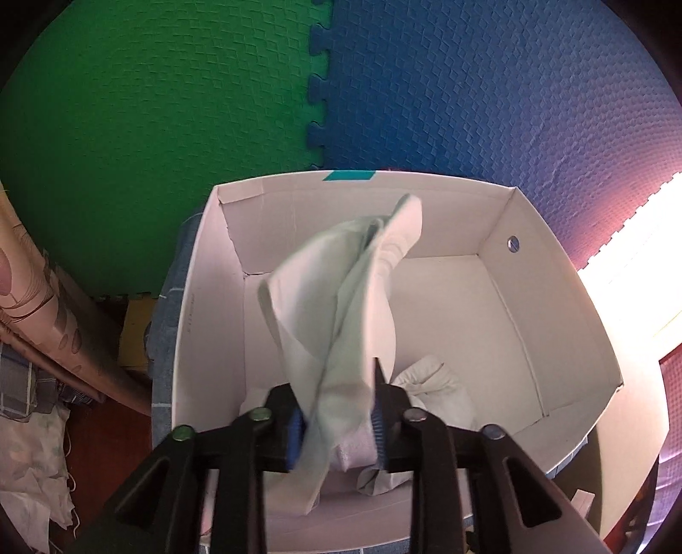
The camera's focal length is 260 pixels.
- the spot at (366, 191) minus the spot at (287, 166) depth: -15.5cm
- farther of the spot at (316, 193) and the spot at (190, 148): The spot at (190, 148)
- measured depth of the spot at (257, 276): 26.3cm
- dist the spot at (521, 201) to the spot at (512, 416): 21.5cm
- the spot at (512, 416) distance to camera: 19.4cm
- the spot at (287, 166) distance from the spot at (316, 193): 20.4cm
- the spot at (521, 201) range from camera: 20.8cm
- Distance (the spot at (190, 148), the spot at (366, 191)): 28.8cm
